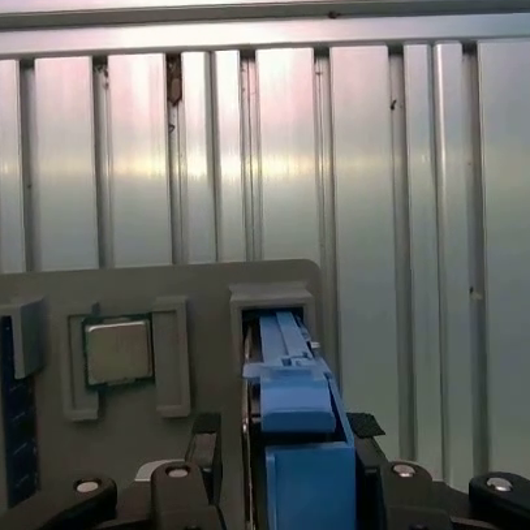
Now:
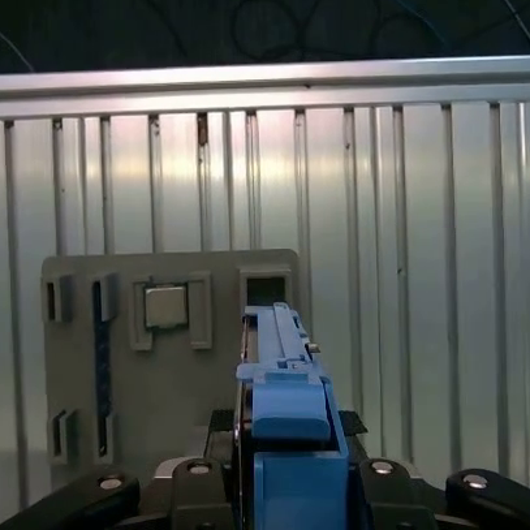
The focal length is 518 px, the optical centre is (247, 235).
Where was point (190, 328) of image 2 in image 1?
[157, 385]
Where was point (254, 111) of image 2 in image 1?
[252, 51]
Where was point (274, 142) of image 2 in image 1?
[282, 100]
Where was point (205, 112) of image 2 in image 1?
[178, 53]
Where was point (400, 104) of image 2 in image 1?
[473, 41]
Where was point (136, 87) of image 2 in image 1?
[74, 16]
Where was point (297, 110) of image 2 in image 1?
[317, 49]
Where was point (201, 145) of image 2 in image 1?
[172, 104]
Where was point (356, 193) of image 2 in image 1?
[406, 178]
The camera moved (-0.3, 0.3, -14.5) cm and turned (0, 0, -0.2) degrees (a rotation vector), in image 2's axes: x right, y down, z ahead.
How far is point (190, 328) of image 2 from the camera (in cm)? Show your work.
Match in image 1: (157, 385)
Lens distortion: small
Without the rotation = (157, 385) rotated by (0, 0, 0.2) degrees = (156, 385)
Disparity in y = 385 - 328 = 57 px
Pixels from centre = 385 - 235 = 150 px
Depth = (focal length * move down - pixels from centre * move ahead) / disparity = (518 * 0.3 - 150 * (-14.5)) / 57 = (155.4 - (-2175)) / 57 = 2330.4 / 57 = 40.9 cm
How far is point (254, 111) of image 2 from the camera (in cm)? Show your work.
Match in image 1: (252, 51)
Lens distortion: small
Without the rotation = (252, 51) rotated by (0, 0, 0.2) degrees = (253, 51)
Disparity in y = 51 - 111 = -60 px
Pixels from centre = 51 - 235 = -184 px
Depth = (focal length * move down - pixels from centre * move ahead) / disparity = (518 * 0.3 - (-184) * (-14.5)) / (-60) = (155.4 - 2668) / (-60) = -2512.6 / (-60) = 41.9 cm
